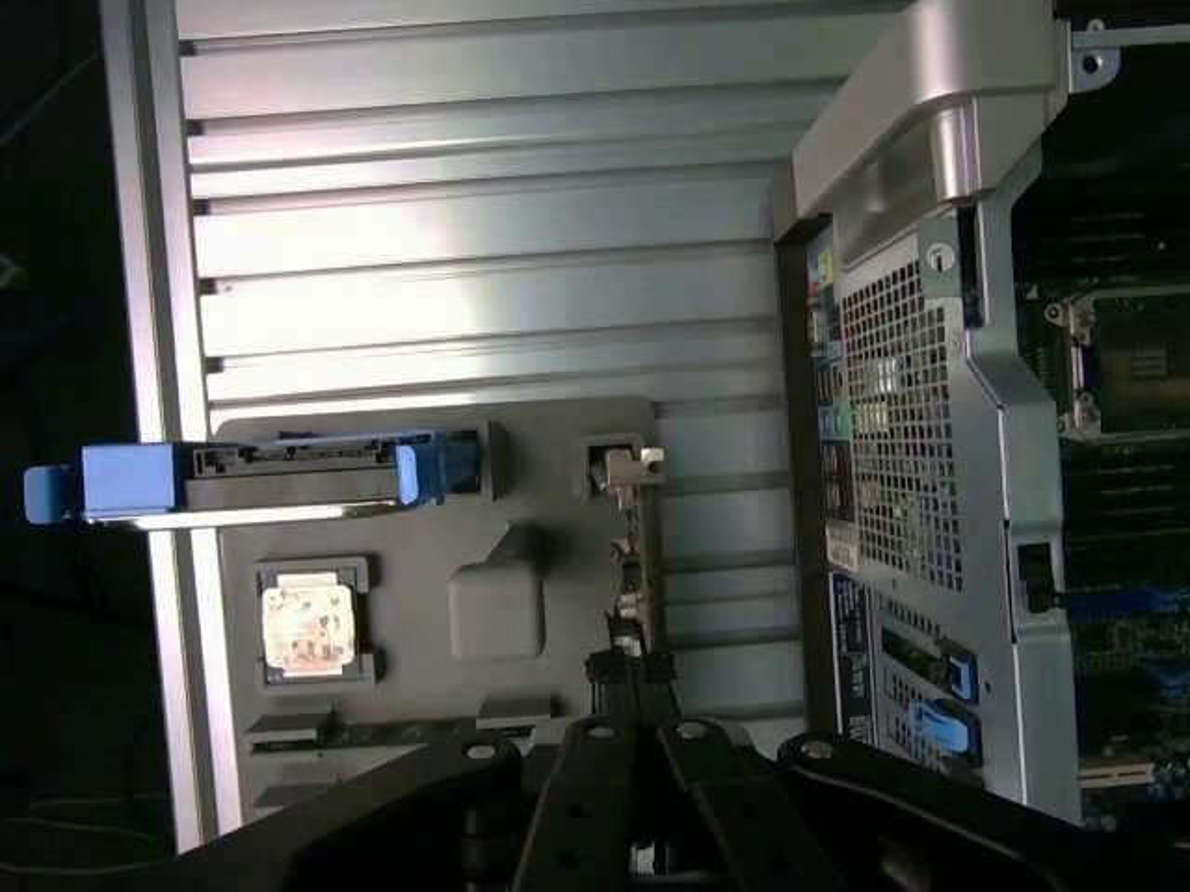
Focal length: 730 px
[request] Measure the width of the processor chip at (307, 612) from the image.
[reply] ~5 cm
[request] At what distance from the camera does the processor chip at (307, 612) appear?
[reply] ~35 cm
